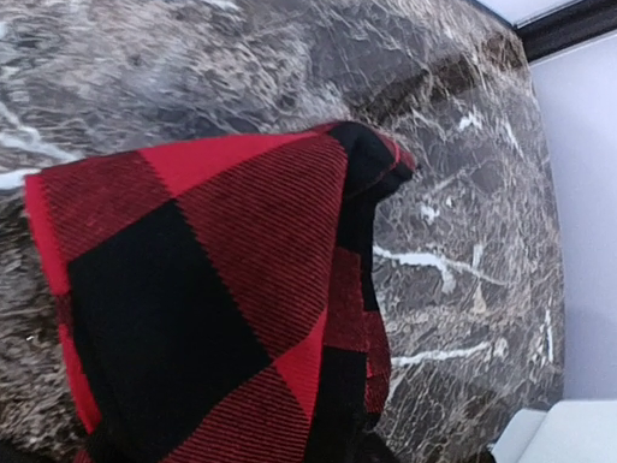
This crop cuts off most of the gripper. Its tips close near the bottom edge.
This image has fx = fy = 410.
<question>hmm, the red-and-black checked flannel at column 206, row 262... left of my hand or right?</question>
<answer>Left</answer>
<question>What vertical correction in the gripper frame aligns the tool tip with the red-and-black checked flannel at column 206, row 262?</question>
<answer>Up: 0.049 m</answer>
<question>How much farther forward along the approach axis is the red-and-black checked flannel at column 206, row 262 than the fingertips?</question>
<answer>0.007 m</answer>
